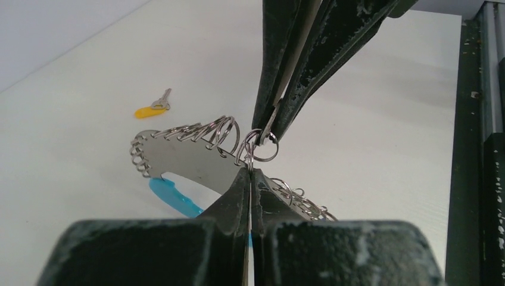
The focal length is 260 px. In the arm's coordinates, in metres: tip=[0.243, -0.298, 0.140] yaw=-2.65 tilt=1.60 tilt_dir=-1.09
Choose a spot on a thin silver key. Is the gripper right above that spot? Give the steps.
Thin silver key: at (268, 127)
Where the gripper would land: (264, 250)
Gap right in the image ≈ 0.013 m
Gap up in the image ≈ 0.000 m
Image right, in the arm's axes = (cos(yaw), sin(yaw)) = (cos(-2.65), sin(-2.65)) = (-0.882, -0.472)
Image up, in the arm's axes = (-sin(yaw), cos(yaw)) = (0.472, -0.882)
Move = gap right × image right + gap up × image up = 0.013 × (-0.882, -0.472) + 0.000 × (0.472, -0.882) = (-0.011, -0.006) m
Goal = tip + move = (0.243, -0.298) + (-0.011, -0.006) = (0.232, -0.304) m
Length of the move = √((-0.011)² + (-0.006)²) = 0.013 m
Lined up (within 0.02 m)? 0.013 < 0.02, so yes
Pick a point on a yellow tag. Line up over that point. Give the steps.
Yellow tag: at (150, 109)
Where the gripper would land: (264, 250)
Gap right in the image ≈ -0.164 m
Gap up in the image ≈ 0.211 m
Image right, in the arm's axes = (cos(yaw), sin(yaw)) = (cos(-2.65), sin(-2.65)) = (-0.882, -0.472)
Image up, in the arm's axes = (-sin(yaw), cos(yaw)) = (0.472, -0.882)
Move = gap right × image right + gap up × image up = -0.164 × (-0.882, -0.472) + 0.211 × (0.472, -0.882) = (0.244, -0.109) m
Goal = tip + move = (0.243, -0.298) + (0.244, -0.109) = (0.487, -0.407) m
Length of the move = √(0.244² + (-0.109)²) = 0.267 m
Lined up to begin with (within 0.02 m)? 0.267 ≥ 0.02, so no
